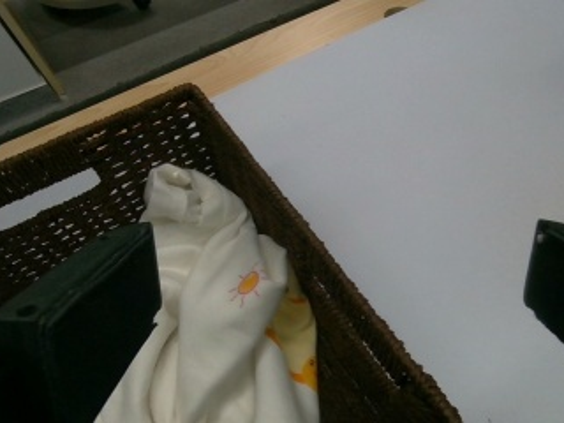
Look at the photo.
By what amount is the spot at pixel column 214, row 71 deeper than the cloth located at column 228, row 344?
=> 26.4 cm.
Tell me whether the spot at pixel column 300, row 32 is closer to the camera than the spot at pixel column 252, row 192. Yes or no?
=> No.
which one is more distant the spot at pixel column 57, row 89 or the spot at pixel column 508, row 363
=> The spot at pixel column 57, row 89.
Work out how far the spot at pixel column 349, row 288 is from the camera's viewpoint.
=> 18.0 cm.
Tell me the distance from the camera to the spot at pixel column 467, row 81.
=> 42.8 cm.
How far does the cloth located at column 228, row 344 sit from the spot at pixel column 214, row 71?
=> 37.1 cm.
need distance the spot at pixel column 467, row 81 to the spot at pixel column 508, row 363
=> 30.9 cm.
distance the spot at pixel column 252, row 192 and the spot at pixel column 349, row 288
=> 10.4 cm.
